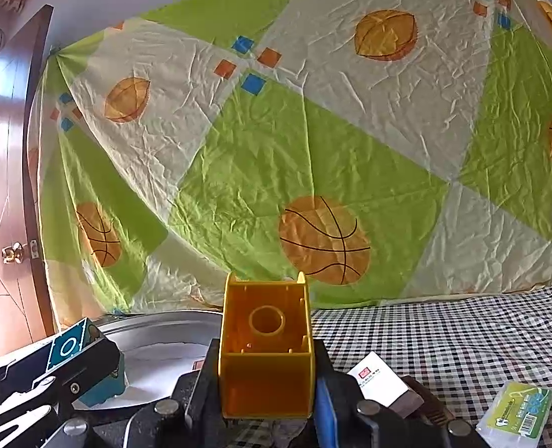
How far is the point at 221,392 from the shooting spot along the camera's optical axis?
0.291 feet

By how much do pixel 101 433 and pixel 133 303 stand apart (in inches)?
25.09

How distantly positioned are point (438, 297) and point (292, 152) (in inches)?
14.22

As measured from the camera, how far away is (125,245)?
632mm

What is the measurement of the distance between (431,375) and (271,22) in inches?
25.31

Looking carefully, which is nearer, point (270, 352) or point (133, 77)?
point (270, 352)

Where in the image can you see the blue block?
[70, 347]

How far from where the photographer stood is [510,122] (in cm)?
42.1

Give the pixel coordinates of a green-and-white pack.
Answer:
(513, 417)

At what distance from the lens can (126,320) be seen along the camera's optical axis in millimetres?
392

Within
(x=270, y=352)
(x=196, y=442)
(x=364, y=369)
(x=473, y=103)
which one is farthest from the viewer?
(x=473, y=103)

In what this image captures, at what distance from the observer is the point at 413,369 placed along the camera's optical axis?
0.284m

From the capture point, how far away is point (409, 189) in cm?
48.0

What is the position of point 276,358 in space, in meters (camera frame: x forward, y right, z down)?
(0.090, 0.000, 0.042)

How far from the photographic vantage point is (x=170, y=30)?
22.87 inches

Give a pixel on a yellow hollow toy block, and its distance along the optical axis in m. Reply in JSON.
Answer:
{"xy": [265, 355], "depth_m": 0.090}

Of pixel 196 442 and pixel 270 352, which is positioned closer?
pixel 196 442

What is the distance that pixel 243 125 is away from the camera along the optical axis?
54.4 cm

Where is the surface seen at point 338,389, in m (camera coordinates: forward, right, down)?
(0.080, 0.019, 0.048)

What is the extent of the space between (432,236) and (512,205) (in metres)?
0.171
